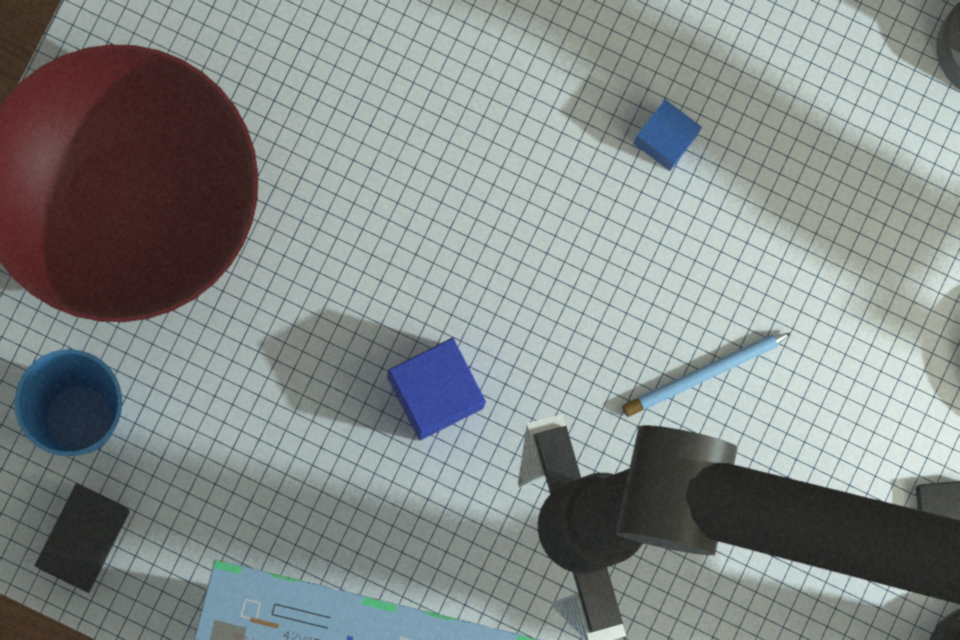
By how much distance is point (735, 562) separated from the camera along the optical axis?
2474mm

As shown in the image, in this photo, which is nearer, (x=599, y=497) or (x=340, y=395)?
(x=599, y=497)

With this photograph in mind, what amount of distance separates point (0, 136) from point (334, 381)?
0.29m

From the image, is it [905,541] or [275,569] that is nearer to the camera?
[905,541]

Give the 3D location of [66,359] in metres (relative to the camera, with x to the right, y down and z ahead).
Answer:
(-0.281, 0.027, 2.384)

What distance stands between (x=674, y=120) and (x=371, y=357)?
0.27 meters

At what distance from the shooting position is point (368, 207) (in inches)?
98.27

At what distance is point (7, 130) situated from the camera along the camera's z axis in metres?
2.44

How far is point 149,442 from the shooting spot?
2.47m

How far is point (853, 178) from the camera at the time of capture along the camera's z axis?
2.51 meters

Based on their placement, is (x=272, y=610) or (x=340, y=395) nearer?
(x=272, y=610)

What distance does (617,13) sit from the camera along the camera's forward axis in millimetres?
2522

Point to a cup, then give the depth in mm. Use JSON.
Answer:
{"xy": [68, 402], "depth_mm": 2465}

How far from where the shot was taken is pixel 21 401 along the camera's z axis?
2371 mm

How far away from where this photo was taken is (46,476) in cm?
246.1

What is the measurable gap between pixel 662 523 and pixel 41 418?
1.898 feet

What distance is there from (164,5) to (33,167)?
152 mm

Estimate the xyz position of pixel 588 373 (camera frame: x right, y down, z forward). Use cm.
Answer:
(7.7, 3.8, 248.7)
